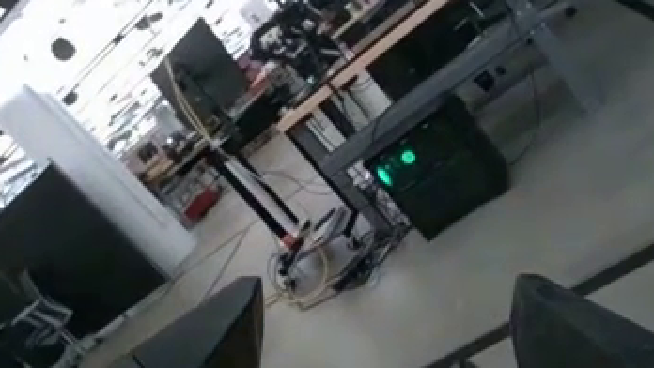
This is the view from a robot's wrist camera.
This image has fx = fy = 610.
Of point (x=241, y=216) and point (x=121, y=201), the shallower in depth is point (x=121, y=201).
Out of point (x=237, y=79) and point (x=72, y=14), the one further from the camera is point (x=72, y=14).
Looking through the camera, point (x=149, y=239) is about 4.45 m away.
